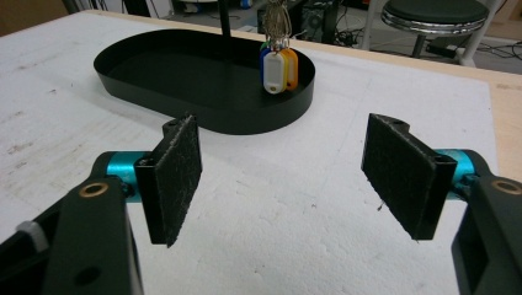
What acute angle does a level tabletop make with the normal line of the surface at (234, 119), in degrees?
2°

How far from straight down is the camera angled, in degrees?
47°

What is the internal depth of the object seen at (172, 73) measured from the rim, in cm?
3 cm

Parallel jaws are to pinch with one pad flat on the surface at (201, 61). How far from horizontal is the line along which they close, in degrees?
88°

